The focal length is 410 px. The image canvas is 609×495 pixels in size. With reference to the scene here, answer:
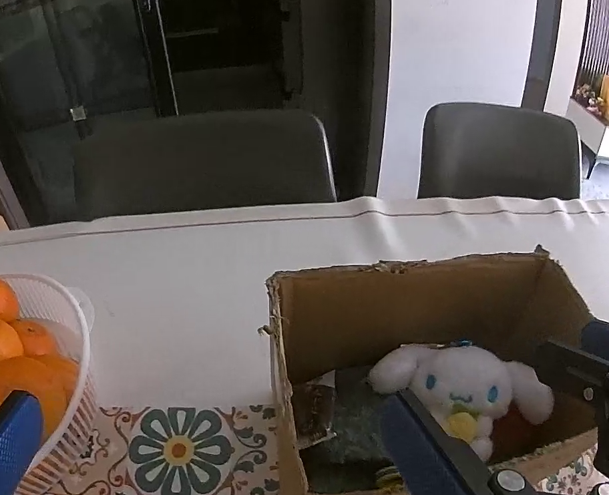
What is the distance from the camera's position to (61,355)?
1.031ft

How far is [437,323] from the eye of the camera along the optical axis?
32.3 cm

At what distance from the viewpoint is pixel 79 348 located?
1.061ft

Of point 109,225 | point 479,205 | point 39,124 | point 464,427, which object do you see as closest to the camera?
point 464,427

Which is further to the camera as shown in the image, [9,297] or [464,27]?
[464,27]

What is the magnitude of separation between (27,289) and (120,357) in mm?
127

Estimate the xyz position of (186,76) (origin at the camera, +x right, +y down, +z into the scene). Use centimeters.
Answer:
(-84.5, -133.2, 287.7)

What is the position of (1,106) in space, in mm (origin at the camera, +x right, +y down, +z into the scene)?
(-1099, -569, 1169)

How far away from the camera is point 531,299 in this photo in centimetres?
31.8

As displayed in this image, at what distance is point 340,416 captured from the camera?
0.912ft

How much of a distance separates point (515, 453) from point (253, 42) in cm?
313.9

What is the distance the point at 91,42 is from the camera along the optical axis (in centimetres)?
113.2

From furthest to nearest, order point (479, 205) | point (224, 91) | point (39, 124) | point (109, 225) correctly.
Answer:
point (224, 91) → point (39, 124) → point (479, 205) → point (109, 225)

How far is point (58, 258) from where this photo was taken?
481 mm

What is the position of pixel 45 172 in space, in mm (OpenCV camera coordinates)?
(-1036, -329, 1414)

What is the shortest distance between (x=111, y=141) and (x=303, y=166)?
10.60 inches

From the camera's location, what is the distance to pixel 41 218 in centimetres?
154.6

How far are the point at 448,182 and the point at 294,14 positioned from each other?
40.58 inches

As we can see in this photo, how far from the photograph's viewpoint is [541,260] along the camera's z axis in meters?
0.294

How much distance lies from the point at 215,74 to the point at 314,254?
9.273ft

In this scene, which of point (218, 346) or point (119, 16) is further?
point (119, 16)

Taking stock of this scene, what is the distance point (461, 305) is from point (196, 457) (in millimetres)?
252

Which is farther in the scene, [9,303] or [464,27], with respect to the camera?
[464,27]
